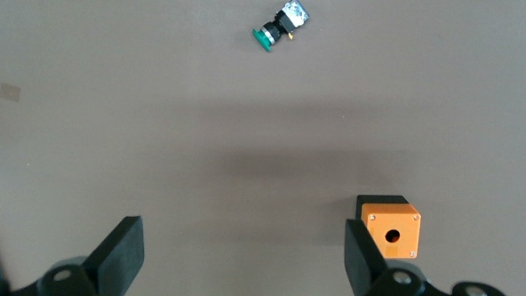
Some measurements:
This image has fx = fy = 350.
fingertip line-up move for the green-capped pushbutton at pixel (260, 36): right: 1 millimetre and up: 112 millimetres
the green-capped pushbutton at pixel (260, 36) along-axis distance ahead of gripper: 334 millimetres
